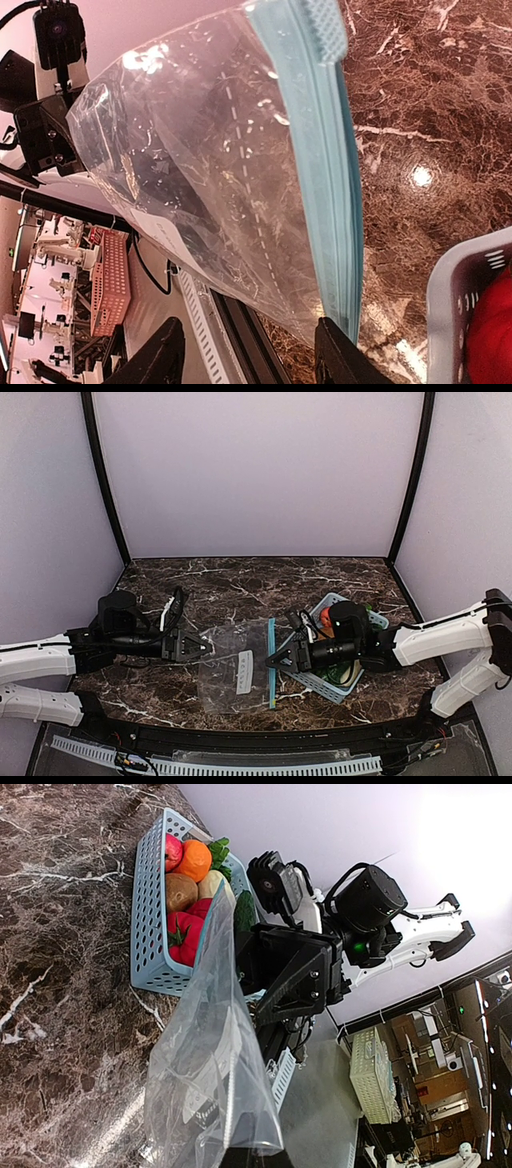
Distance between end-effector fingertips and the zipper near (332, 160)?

6.9 cm

